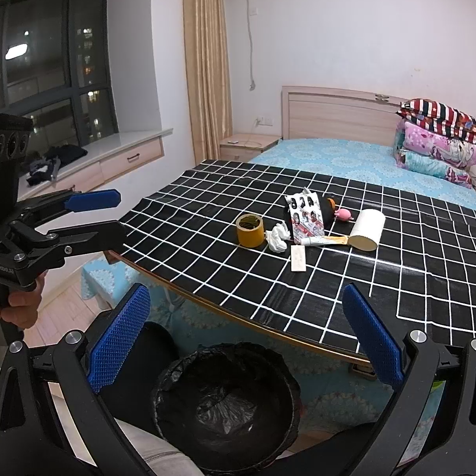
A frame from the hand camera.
**Question:** To put the white paper cup where the brown tape roll is, should it go right or left in the photo?
**Answer:** left

**Question:** Would a 10 cm gap between the fingers be too small for the brown tape roll?
**Answer:** no

**Question:** How must the white paper cup @ [365, 235] translate in the camera frame (left/right, up/down, forward/back) to arrive where the white card @ [297, 250] is?
**Answer:** left 11.8 cm / down 2.6 cm / forward 1.7 cm

